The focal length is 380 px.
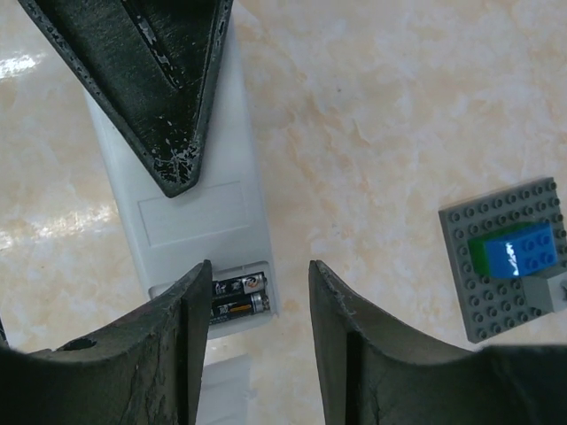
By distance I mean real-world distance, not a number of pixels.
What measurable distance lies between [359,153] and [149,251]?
23.7cm

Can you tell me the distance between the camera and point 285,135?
1.046 ft

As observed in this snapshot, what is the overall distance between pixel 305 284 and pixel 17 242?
0.221 metres

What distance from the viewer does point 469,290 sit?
35.5 cm

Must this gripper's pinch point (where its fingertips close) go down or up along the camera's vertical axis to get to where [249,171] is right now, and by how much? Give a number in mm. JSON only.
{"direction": "up", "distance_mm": 37}

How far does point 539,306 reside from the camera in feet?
1.177

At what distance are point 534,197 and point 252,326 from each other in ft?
1.116

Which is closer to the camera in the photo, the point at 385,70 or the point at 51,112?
the point at 51,112

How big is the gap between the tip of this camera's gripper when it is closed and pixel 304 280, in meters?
0.180

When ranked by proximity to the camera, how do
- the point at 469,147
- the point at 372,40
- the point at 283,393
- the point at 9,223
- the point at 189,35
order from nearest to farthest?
the point at 189,35
the point at 9,223
the point at 283,393
the point at 372,40
the point at 469,147

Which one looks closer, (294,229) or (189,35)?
(189,35)

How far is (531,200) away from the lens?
37.4 cm

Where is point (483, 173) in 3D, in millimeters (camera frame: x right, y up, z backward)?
(190, 37, -369)

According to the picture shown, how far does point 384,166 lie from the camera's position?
0.342 metres

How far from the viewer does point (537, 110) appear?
38.6 centimetres

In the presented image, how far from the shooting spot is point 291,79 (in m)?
0.320

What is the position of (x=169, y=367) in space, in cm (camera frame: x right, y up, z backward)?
(-2.5, -3.4, -8.2)

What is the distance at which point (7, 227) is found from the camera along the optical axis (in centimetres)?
26.6

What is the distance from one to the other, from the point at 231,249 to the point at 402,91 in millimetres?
267

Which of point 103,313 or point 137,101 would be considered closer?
point 137,101

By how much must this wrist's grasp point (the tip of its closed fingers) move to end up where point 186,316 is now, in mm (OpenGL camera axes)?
(-16, -5, 51)

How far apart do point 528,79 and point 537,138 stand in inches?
2.32

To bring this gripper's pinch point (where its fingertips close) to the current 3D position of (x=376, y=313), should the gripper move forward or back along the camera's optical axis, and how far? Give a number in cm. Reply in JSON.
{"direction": "back", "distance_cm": 5.4}

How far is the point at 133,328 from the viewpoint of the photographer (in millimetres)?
82

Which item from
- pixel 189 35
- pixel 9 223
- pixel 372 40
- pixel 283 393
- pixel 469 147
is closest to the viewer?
pixel 189 35

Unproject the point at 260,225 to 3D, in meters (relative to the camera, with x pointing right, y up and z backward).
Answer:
(-0.009, -0.005, -0.148)

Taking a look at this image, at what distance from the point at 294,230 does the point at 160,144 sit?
20.7 cm
